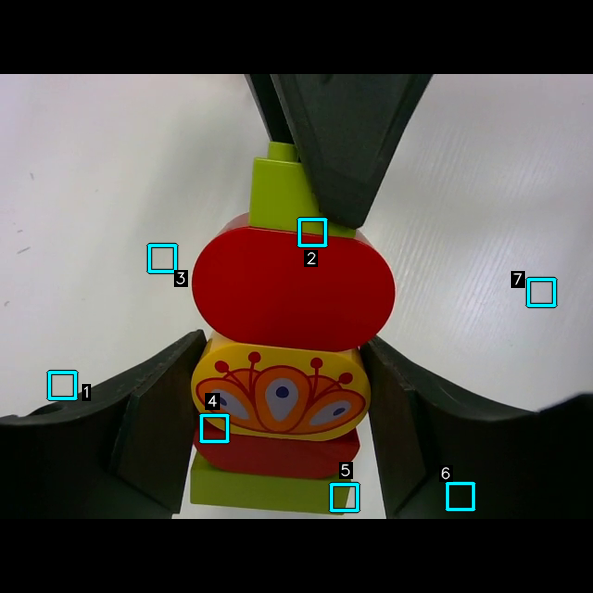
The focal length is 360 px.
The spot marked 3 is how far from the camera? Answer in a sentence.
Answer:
It's about 30.8 centimeters away.
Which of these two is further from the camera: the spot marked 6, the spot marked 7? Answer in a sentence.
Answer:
The spot marked 7 is the farther one.
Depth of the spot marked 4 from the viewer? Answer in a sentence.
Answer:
The camera is 13.1 centimeters from the spot marked 4.
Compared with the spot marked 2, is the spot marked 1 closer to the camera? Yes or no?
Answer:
no
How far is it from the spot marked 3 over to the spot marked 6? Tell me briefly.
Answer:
About 29.2 centimeters, straight-line.
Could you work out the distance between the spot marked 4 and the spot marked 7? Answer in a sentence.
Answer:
It's about 28.4 centimeters.
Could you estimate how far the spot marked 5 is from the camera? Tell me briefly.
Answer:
Roughly 14.2 centimeters.
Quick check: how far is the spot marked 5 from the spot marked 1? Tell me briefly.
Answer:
roughly 27.8 centimeters
